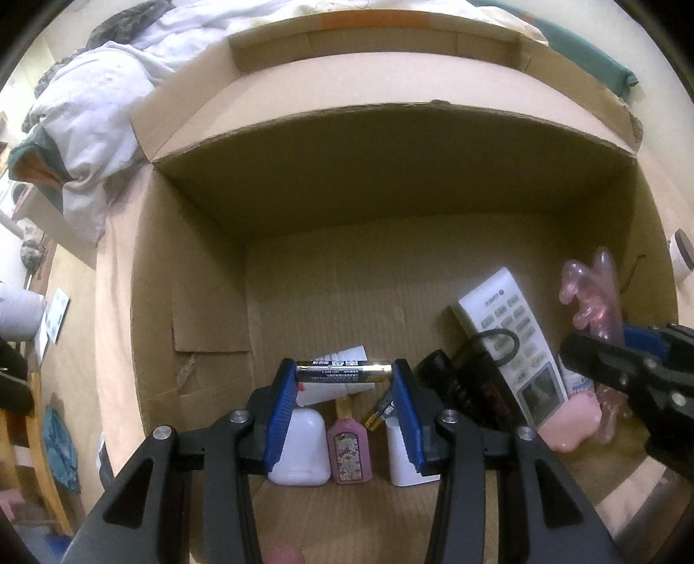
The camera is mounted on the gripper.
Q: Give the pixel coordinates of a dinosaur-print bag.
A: Not in the image
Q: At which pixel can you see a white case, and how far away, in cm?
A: [302, 451], 14.3 cm
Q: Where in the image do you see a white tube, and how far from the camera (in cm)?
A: [318, 392], 14.9 cm
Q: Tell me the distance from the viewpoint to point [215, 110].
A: 10.8 cm
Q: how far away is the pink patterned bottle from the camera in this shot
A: 14.6 cm
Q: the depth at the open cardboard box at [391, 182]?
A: 13.4 cm
